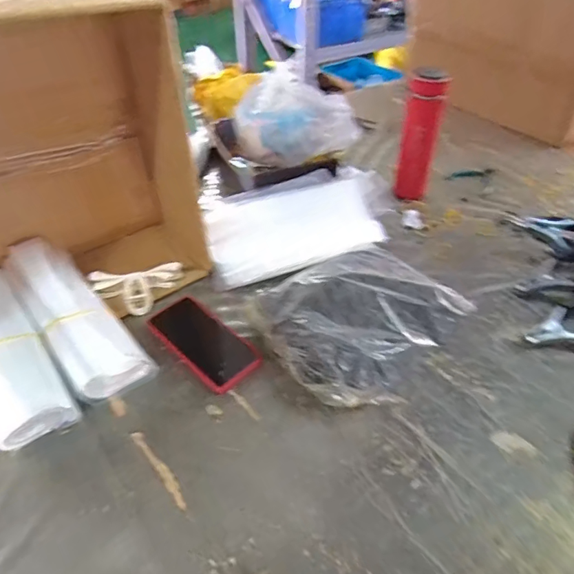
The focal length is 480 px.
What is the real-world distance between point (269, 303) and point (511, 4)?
912mm

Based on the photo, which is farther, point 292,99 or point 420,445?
point 292,99

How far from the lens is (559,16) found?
96.3cm

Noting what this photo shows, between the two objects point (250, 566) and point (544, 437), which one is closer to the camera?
point (250, 566)

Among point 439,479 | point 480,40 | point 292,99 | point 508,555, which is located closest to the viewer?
point 508,555

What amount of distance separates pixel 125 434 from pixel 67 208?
0.372 meters

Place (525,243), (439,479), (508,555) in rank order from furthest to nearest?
1. (525,243)
2. (439,479)
3. (508,555)

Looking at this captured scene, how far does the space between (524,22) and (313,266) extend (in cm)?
79.3

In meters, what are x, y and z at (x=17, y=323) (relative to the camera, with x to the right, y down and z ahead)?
(-0.349, 0.048, 0.638)

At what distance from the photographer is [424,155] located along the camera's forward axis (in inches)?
34.35

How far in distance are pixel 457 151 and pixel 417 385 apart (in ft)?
2.297

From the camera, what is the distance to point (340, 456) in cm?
54.4

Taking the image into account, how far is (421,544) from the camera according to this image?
0.475m

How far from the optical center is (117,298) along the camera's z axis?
0.717m

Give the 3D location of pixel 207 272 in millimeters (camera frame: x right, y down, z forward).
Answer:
(-126, -23, 768)

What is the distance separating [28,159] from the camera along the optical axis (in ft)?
2.195

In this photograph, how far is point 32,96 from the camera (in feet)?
2.085

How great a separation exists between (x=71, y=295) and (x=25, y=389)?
13.8 cm

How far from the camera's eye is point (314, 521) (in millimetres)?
494

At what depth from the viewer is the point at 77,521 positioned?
499 millimetres

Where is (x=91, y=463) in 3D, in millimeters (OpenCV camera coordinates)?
(-217, 196, 543)

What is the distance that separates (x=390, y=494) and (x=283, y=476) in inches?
4.57

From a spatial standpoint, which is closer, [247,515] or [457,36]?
[247,515]
